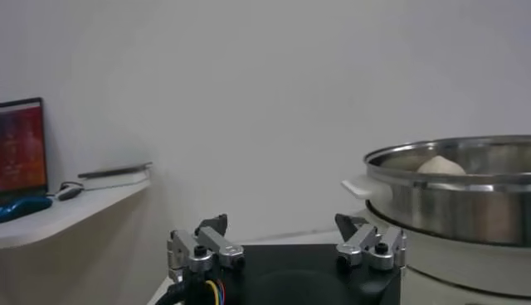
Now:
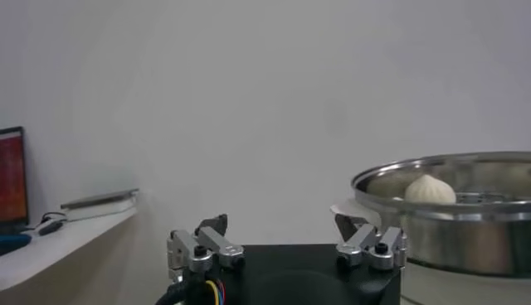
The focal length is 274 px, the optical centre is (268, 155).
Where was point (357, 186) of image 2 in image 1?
[370, 162]
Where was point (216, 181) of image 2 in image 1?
[228, 157]
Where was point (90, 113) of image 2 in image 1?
[106, 85]
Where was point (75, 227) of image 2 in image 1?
[91, 196]
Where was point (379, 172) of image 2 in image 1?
[392, 152]
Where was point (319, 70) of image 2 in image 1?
[334, 49]
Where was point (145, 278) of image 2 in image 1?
[156, 248]
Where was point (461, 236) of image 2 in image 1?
[472, 207]
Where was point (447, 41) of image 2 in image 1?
[468, 23]
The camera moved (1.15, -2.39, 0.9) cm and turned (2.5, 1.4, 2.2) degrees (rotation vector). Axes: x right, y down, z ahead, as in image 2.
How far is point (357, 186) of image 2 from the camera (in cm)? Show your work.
Same point in image 1: (370, 162)
Lens distortion: small
With the camera's turn undone = (370, 162) rotated by (-2.5, -1.4, -2.2) degrees = (363, 170)
Disparity in y = 170 − 186 = -16 px
Pixels from centre = 170 − 155 = 15 px
Depth = (focal length × move down − pixels from centre × move ahead) ÷ disparity = (274 × (-2.39) − 15 × 0.9) ÷ (-16) = (-654.86 − 13.5) ÷ (-16) = -668.36 ÷ (-16) = 41.8 cm
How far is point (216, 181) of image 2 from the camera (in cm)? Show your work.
Same point in image 1: (228, 157)
Lens distortion: small
With the camera's turn undone = (228, 157) rotated by (-2.5, -1.4, -2.2) degrees = (221, 171)
Disparity in y = 171 − 181 = -10 px
Pixels from centre = 171 − 155 = 16 px
Depth = (focal length × move down − pixels from centre × move ahead) ÷ disparity = (274 × (-2.39) − 16 × 0.9) ÷ (-10) = (-654.86 − 14.4) ÷ (-10) = -669.26 ÷ (-10) = 66.9 cm
